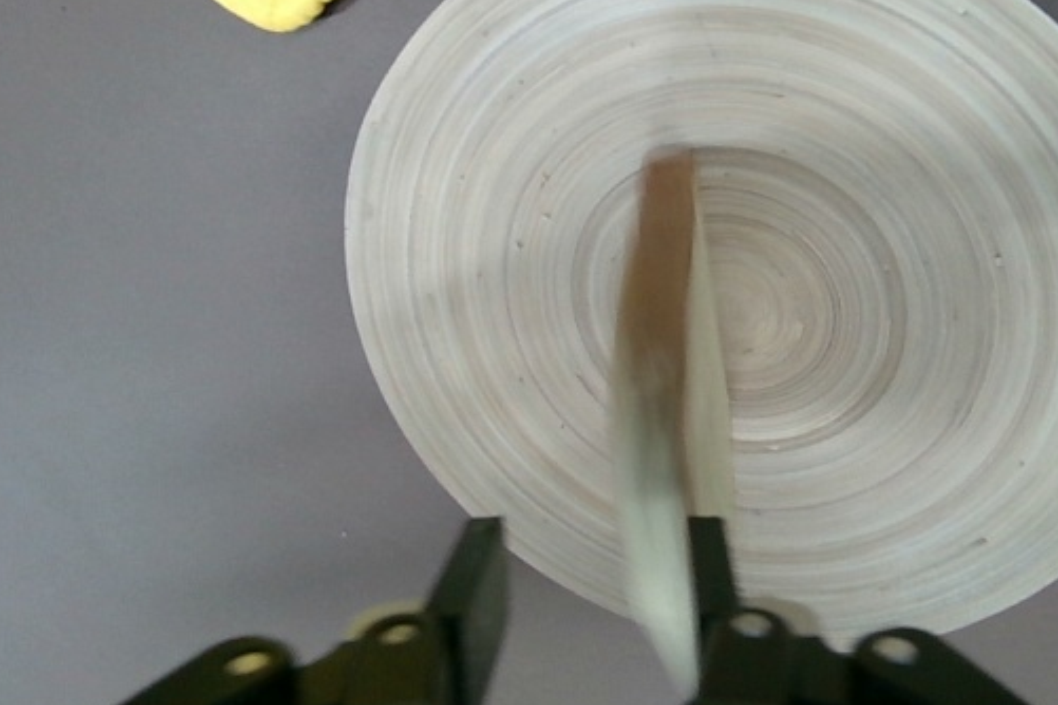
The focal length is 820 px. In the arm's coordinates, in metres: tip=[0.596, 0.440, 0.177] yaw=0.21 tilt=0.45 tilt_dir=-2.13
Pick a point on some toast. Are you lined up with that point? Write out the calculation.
Toast: pixel (662, 387)
Where the gripper would land: (633, 481)
Offset right in the picture ≈ 0.004 m
Offset up in the picture ≈ 0.021 m
Picture right, in the arm's axes = (cos(yaw), sin(yaw)) = (cos(0.21), sin(0.21)) = (0.978, 0.208)
Picture up, in the arm's axes = (-sin(yaw), cos(yaw)) = (-0.208, 0.978)
Move = offset right × picture right + offset up × picture up = 0.004 × (0.978, 0.208) + 0.021 × (-0.208, 0.978) = (0.000, 0.021) m
New position = tip + move = (0.596, 0.440) + (0.000, 0.021) = (0.596, 0.461) m
Distance to move = √(0.000² + 0.021²) = 0.021 m
Lined up (within 0.02 m)? 0.021 ≥ 0.02, so no
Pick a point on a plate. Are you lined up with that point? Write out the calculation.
Plate: pixel (919, 279)
Where the gripper would land: (633, 481)
Offset right in the picture ≈ 0.060 m
Offset up in the picture ≈ -0.006 m (as if seen from straight overhead; perspective puts the point's pixel above the landing spot)
Picture right, in the arm's axes = (cos(yaw), sin(yaw)) = (cos(0.21), sin(0.21)) = (0.978, 0.208)
Picture up, in the arm's axes = (-sin(yaw), cos(yaw)) = (-0.208, 0.978)
Move = offset right × picture right + offset up × picture up = 0.060 × (0.978, 0.208) + (-0.006) × (-0.208, 0.978) = (0.060, 0.007) m
New position = tip + move = (0.596, 0.440) + (0.060, 0.007) = (0.656, 0.447) m
Distance to move = √(0.060² + 0.007²) = 0.060 m
Lined up (within 0.02 m)? 0.060 ≥ 0.02, so no
